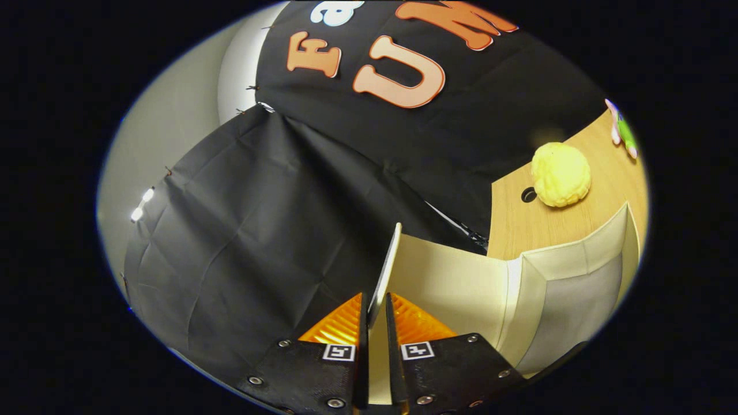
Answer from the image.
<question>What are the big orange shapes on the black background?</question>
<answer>Large decorative letters</answer>
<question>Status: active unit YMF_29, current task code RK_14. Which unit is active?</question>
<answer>YMF_29</answer>
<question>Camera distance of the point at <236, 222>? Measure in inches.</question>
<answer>24.8 in</answer>
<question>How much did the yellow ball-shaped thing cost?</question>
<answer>I can't tell its price from the photo.</answer>
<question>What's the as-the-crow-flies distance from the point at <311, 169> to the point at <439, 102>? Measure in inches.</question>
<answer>22.9 in</answer>
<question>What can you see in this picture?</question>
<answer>A robot gripper is holding the edge of a cream-coloured box-like object near a wooden surface with a round yellow item on it, with black fabric and large letters behind.</answer>
